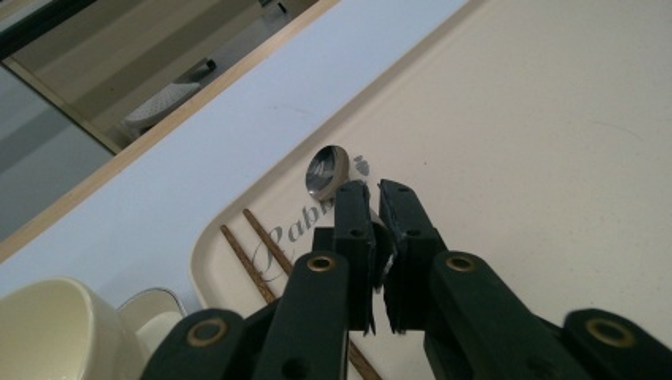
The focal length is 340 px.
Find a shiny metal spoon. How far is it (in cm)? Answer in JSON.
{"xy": [328, 173], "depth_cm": 21.2}
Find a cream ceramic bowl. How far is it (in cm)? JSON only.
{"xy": [43, 328], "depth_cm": 17.4}
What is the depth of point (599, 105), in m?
0.187
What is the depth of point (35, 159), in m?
1.082
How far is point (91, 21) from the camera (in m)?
1.041
